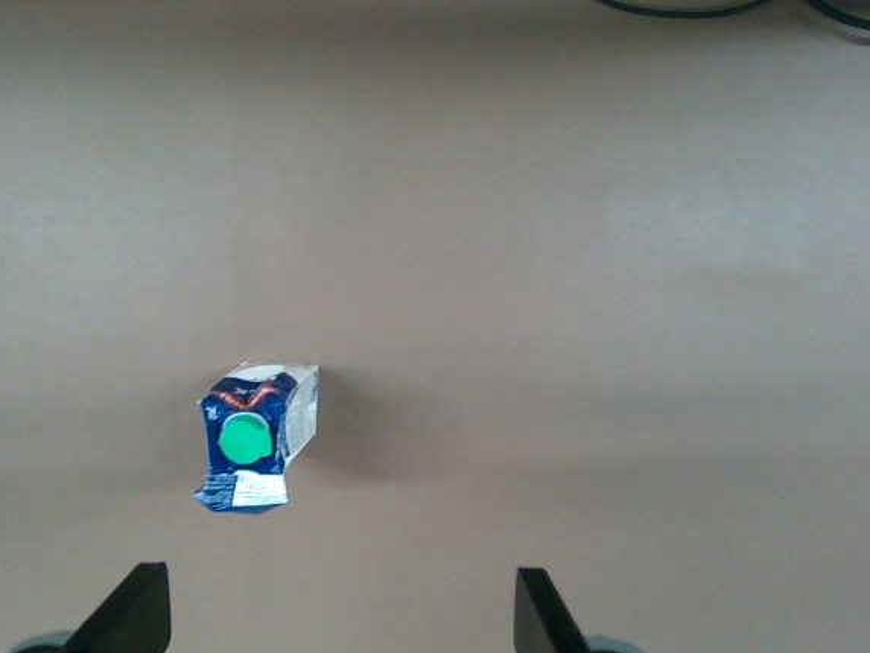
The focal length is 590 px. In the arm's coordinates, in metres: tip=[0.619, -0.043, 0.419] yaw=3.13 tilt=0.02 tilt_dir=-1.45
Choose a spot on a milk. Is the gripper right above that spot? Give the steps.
Milk: pixel (256, 437)
Spot straight below the gripper: (373, 386)
Error right in the image ≈ -0.074 m
Error up in the image ≈ -0.007 m
Image right, in the arm's axes = (cos(yaw), sin(yaw)) = (cos(3.13), sin(3.13)) = (-1.000, 0.012)
Image up, in the arm's axes = (-sin(yaw), cos(yaw)) = (-0.012, -1.000)
Move = error right * image right + error up * image up = -0.074 * (-1.000, 0.012) + (-0.007) * (-0.012, -1.000) = (0.074, 0.006) m
New position = tip + move = (0.619, -0.043) + (0.074, 0.006) = (0.693, -0.037) m
Length of the move = sqrt(0.074^2 + 0.006^2) = 0.074 m
Lined up (within 0.02 m)? 0.074 >= 0.02, so no
